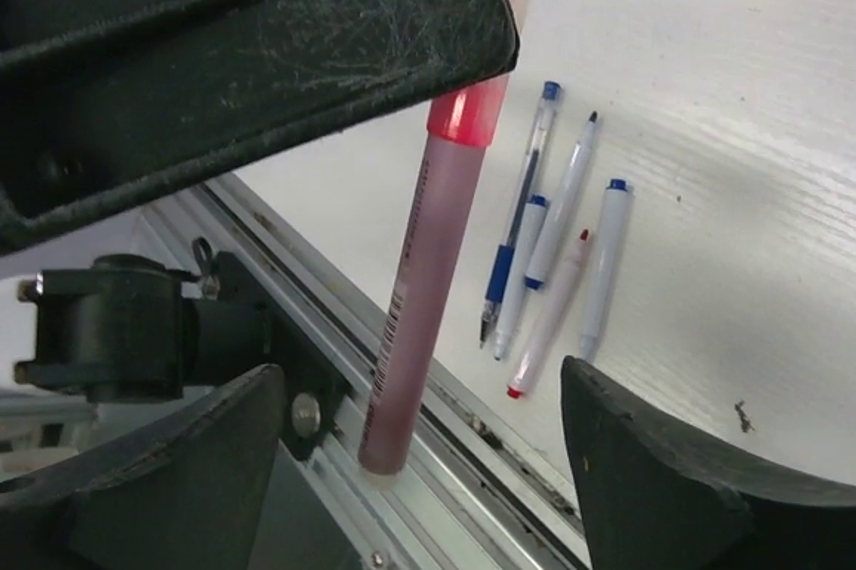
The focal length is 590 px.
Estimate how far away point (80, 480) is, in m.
0.076
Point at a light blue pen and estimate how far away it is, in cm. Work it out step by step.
Pixel: (548, 104)
Edges: (481, 344), (555, 83)
Apparent span = √((555 − 481)² + (344 − 83)²) = 271 px
Physical span ≈ 13.5 cm
Depth = focal length × physical span / apparent span = 590 × 13.5 / 271 = 29.4 cm
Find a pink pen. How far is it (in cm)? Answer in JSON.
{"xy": [462, 117], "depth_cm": 9.9}
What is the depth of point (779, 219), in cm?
21.9
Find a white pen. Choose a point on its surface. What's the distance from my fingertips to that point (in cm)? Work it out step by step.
Where the fingertips would meet: at (420, 376), depth ≈ 14.9 cm
White pen: at (564, 203), depth ≈ 27.7 cm
Forward = object depth − fingertip depth = 27.7 − 14.9 = 12.8 cm
Right of the fingertips ≈ 6.4 cm
Down from the fingertips ≈ -6.5 cm
Straight-line distance = √(forward² + right² + down²) = √(12.8² + 6.4² + (-6.5)²) = 15.7 cm
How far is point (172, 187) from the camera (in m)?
0.090
